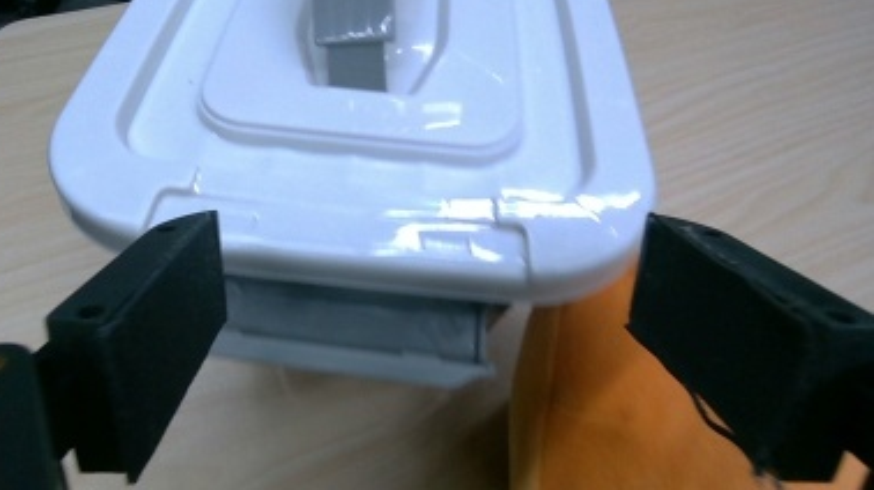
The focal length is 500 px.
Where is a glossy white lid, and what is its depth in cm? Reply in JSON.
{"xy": [357, 156], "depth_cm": 14.2}
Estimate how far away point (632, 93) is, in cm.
15.3
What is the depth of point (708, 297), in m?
0.078
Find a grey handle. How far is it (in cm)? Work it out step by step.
Position in the image: (357, 15)
Edges: (313, 12), (394, 12)
Size in pixels = 394 − 313 = 81 px
Actual size ≈ 2.5 cm
Depth = focal length × actual size ÷ size in pixels = 500 × 2.5 ÷ 81 = 15.4 cm
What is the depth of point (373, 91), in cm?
15.5
